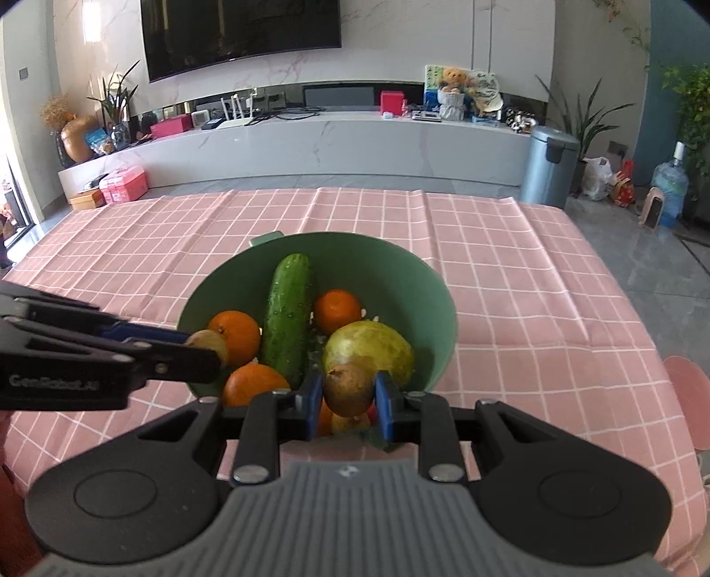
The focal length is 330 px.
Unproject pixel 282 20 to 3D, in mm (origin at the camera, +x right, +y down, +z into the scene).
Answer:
(-350, -1434, 1223)

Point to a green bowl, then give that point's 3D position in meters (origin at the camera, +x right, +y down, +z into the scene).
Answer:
(400, 271), at (0.041, -0.024, 0.274)

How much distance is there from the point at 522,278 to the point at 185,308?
359mm

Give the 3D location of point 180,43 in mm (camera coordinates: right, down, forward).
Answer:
(-972, -1465, 1275)

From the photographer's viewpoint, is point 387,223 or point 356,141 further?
point 356,141

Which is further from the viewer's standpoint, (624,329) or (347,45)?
(347,45)

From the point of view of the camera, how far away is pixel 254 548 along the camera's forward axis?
1.42 inches

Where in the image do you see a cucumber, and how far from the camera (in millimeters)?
(286, 320), 246 millimeters

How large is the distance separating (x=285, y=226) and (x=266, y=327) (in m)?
0.255

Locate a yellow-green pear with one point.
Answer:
(368, 349)

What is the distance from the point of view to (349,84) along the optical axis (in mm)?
1583

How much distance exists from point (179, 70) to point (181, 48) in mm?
147

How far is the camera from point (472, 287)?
13.93 inches

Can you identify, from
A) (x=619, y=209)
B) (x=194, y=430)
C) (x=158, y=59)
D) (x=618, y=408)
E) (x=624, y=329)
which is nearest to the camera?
(x=194, y=430)

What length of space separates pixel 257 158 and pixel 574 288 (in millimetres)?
1668

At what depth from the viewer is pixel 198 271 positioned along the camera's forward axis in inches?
15.41

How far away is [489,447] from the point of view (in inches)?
2.72

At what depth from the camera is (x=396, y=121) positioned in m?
1.438

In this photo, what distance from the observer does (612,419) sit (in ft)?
0.705

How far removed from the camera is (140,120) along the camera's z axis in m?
1.727
